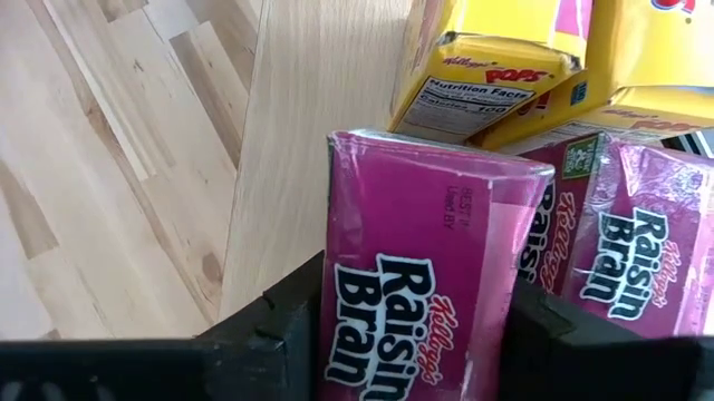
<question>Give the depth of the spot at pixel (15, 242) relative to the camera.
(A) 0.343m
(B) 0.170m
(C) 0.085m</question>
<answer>A</answer>
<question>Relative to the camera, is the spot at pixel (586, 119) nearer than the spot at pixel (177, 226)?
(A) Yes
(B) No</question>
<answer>A</answer>
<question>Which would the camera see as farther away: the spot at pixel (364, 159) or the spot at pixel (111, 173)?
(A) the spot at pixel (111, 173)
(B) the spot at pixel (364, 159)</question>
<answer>A</answer>
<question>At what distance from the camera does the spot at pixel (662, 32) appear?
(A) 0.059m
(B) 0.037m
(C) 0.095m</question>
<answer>C</answer>
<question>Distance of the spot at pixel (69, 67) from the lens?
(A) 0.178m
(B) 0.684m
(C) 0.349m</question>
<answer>C</answer>
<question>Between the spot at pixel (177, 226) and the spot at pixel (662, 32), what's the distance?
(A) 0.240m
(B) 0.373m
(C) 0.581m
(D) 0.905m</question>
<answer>B</answer>
